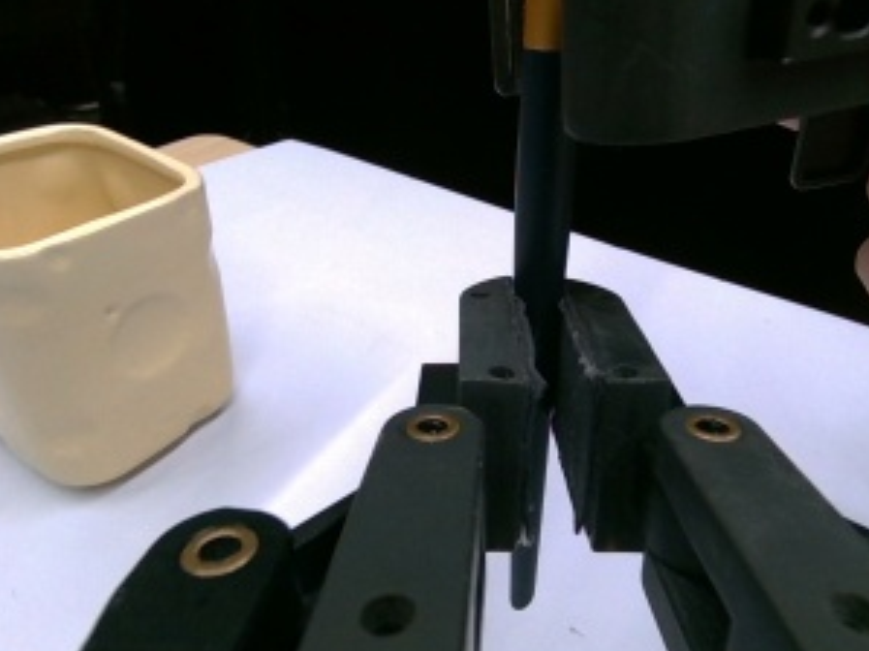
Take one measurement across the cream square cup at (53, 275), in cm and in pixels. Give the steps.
True span ≈ 13.3 cm
Edge pixels: (22, 131), (99, 480)
Span in the image = √((99 - 22)² + (480 - 131)²) = 357 px
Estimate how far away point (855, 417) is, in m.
0.333
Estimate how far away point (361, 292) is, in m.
0.372
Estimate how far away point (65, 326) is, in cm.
19.5
